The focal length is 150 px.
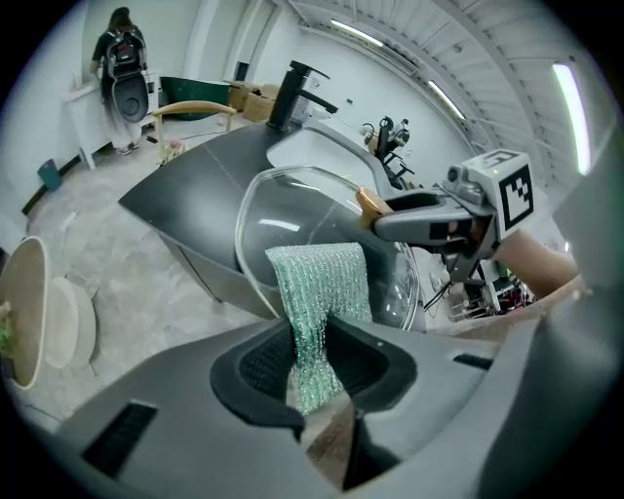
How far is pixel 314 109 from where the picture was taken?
3169mm

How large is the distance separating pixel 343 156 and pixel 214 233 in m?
0.57

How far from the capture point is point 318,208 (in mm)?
217

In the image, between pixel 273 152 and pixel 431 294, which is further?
pixel 431 294

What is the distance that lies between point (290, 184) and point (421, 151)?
5767 mm

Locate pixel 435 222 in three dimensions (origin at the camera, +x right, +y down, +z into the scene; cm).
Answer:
(11.1, -2.1, 10.6)

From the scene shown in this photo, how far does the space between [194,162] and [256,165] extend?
3.86 inches

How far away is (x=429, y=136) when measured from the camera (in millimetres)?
3127

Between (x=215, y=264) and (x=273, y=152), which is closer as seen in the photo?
(x=215, y=264)

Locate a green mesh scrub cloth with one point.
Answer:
(321, 287)

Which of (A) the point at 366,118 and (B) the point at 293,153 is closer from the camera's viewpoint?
(B) the point at 293,153

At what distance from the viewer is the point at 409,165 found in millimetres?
4080

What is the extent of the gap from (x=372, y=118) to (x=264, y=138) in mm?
5028

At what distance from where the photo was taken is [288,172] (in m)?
0.23

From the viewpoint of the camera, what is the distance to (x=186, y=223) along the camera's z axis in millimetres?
127

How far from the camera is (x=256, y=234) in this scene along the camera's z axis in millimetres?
156

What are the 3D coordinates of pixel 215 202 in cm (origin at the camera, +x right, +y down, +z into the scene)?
(-11.2, -5.3, 15.4)

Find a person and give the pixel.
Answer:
(123, 54)

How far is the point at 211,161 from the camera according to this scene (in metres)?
0.18
